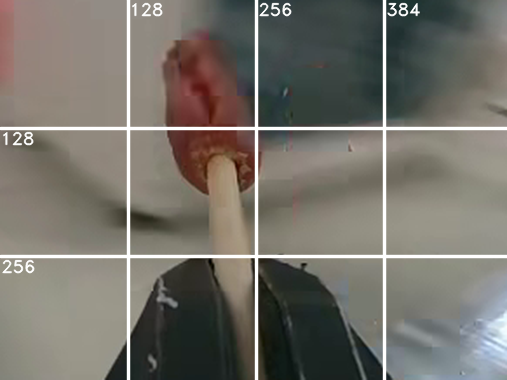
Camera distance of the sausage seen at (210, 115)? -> about 136 mm
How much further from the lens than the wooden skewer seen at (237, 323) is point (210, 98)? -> about 56 mm
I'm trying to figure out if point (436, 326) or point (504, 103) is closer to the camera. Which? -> point (436, 326)
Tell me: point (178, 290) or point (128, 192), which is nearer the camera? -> point (178, 290)
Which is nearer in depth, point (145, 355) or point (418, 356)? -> point (145, 355)
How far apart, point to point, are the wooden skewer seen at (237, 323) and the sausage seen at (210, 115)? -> about 61 mm
